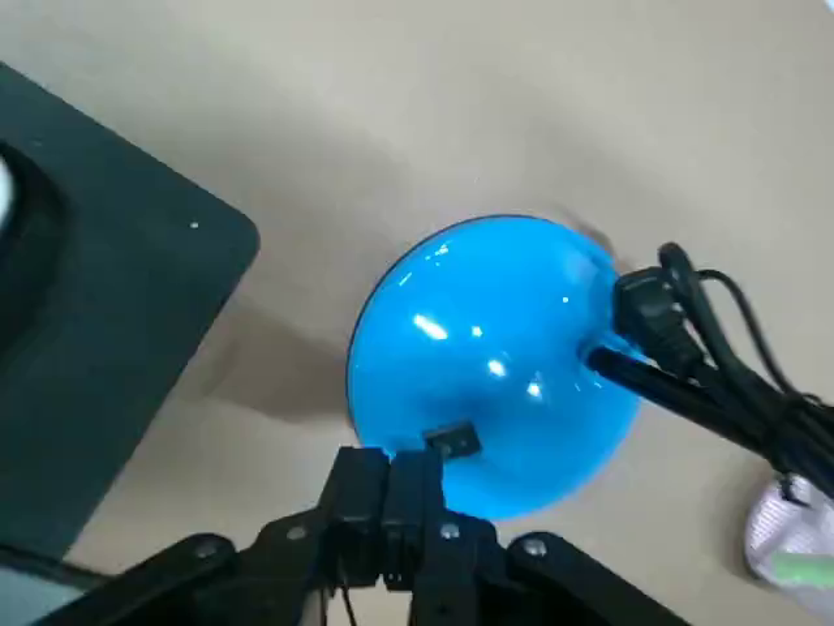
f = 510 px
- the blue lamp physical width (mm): 112
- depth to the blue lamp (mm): 215
